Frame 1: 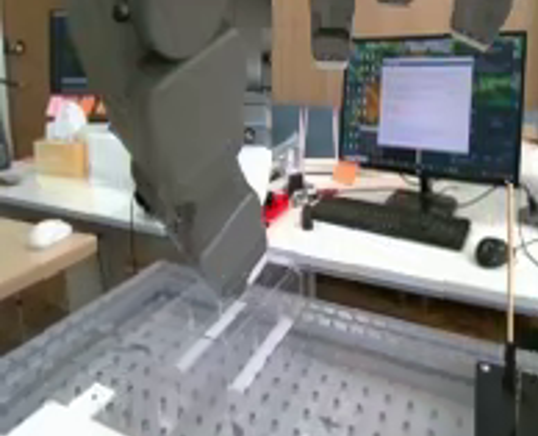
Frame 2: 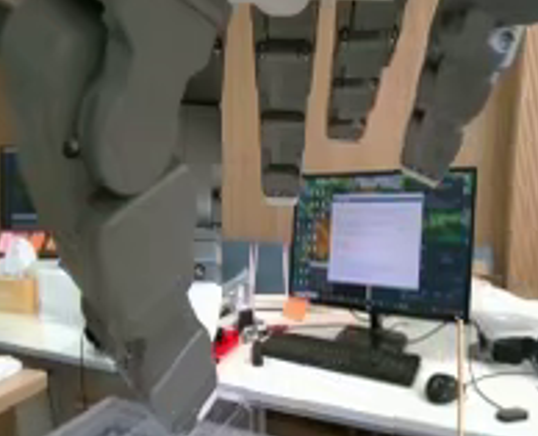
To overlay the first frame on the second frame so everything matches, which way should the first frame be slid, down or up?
down
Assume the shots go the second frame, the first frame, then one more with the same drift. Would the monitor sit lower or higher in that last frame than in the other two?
higher
